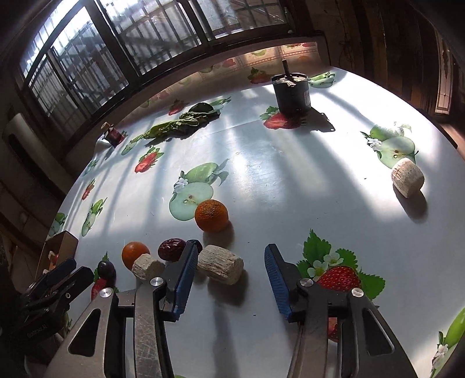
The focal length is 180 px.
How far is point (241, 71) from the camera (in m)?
0.421
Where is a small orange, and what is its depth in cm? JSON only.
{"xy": [135, 254], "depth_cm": 15.7}
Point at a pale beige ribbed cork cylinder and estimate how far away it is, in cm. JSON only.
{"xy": [221, 267], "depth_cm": 12.2}
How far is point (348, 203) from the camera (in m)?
0.137
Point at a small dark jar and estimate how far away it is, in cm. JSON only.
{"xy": [113, 134], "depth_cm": 53.5}
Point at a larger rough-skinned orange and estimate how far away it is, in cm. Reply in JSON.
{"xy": [211, 216], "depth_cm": 15.6}
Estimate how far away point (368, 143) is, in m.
0.166
